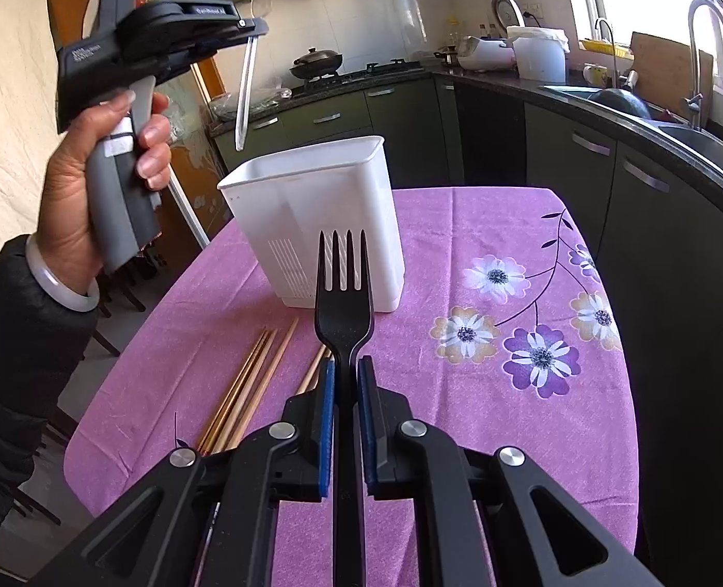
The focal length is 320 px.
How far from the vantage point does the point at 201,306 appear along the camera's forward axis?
389mm

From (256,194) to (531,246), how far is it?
301 mm

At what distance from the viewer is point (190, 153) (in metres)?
1.287

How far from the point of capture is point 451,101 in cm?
131.6

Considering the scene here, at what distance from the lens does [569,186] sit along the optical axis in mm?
687

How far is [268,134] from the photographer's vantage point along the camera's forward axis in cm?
153.1

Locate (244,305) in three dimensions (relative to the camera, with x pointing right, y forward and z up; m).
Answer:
(-0.142, 0.370, -0.015)

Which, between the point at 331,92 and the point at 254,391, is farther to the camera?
the point at 331,92

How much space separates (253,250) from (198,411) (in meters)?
0.170

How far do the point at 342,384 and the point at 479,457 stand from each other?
0.058 meters

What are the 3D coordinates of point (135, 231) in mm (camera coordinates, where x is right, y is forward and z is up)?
(-127, 144, 35)

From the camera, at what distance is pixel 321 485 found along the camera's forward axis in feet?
0.215

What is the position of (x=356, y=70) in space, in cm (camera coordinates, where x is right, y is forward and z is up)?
(-1.1, 176.7, 150.4)

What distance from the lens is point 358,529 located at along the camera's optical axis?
0.069 meters

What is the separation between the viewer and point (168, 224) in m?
1.242

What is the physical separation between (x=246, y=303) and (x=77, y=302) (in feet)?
0.765

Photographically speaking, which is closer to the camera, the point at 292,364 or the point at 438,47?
the point at 292,364

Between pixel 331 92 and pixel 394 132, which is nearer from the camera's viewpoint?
pixel 331 92

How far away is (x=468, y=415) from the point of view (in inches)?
8.50

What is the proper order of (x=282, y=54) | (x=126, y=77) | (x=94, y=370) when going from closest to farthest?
(x=126, y=77), (x=94, y=370), (x=282, y=54)

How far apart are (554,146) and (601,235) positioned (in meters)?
0.275

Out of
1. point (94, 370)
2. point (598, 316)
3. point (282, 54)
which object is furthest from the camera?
point (282, 54)

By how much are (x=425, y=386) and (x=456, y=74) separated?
1.471m
